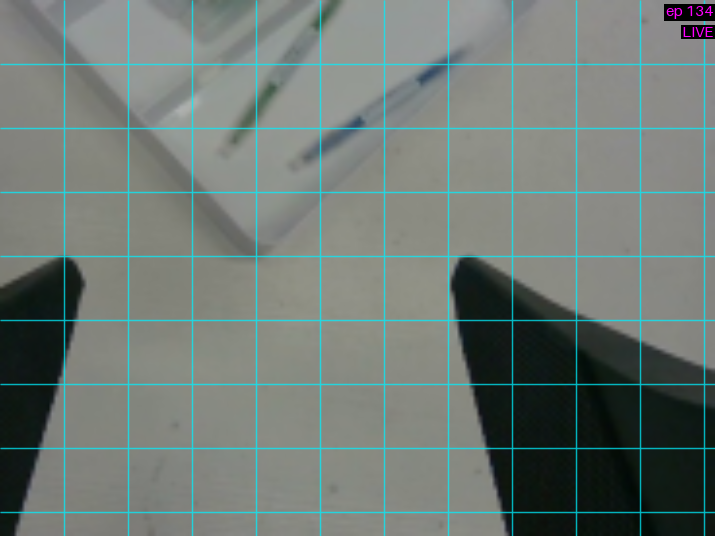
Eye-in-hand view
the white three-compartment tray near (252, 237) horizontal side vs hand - Left.
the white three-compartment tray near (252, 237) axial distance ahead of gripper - 128mm.
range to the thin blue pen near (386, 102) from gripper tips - 272mm.
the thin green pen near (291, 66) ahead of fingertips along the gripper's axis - 242mm.
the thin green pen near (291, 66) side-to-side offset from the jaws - 9mm right.
